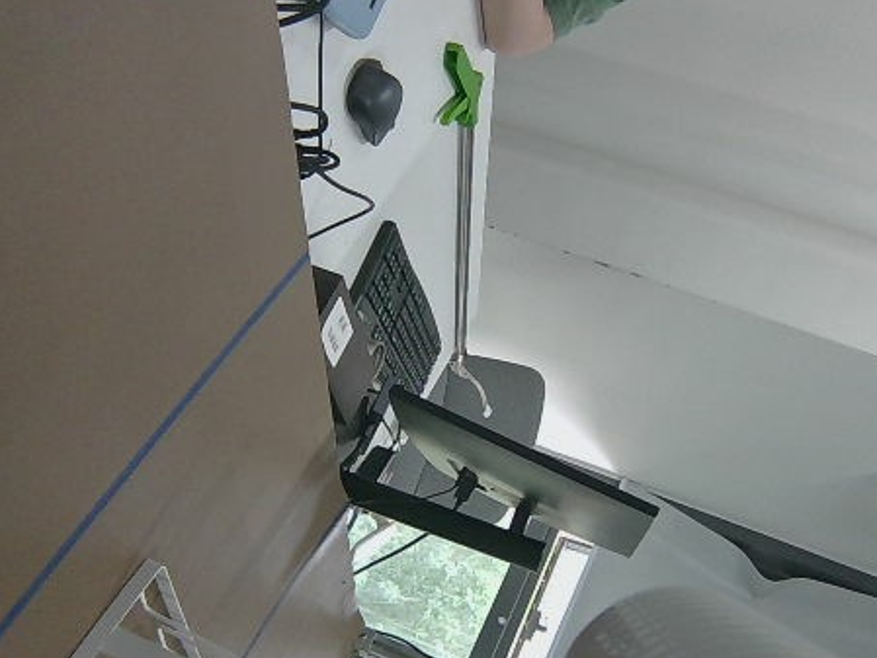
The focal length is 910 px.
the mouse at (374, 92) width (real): 2.7 in
